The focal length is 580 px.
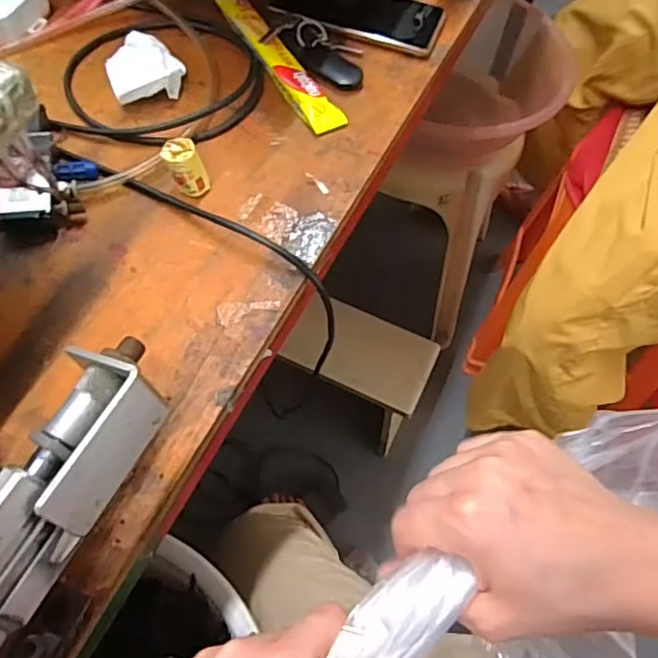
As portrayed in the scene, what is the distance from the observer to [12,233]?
1.399 feet

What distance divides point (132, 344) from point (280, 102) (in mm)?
289

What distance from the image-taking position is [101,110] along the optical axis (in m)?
0.493

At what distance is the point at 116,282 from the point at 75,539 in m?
0.193

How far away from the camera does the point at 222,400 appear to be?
373 millimetres

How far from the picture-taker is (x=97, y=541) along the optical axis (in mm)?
329

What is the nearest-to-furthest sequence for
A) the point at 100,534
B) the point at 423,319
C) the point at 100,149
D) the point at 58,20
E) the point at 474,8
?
the point at 100,534
the point at 100,149
the point at 58,20
the point at 474,8
the point at 423,319

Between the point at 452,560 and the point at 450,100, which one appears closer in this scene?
the point at 452,560

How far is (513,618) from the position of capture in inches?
9.36

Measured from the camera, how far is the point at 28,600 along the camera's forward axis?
0.855ft

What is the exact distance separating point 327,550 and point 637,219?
0.487m

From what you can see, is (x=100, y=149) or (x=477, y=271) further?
(x=477, y=271)

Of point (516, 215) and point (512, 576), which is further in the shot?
point (516, 215)

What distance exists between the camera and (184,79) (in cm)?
51.6

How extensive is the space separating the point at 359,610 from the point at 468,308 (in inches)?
42.94

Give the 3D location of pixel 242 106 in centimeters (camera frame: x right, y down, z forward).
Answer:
(-7.5, -19.3, 50.5)

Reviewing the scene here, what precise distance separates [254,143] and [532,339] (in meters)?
0.442

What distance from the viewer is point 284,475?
42.17 inches

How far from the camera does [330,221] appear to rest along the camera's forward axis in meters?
0.450

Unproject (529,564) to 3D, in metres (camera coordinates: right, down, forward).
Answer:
(0.080, 0.094, 0.230)

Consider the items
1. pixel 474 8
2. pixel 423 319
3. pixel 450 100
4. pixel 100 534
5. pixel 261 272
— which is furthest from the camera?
pixel 423 319

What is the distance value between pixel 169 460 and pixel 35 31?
431 mm

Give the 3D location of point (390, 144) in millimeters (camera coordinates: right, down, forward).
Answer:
(53, -159, 502)
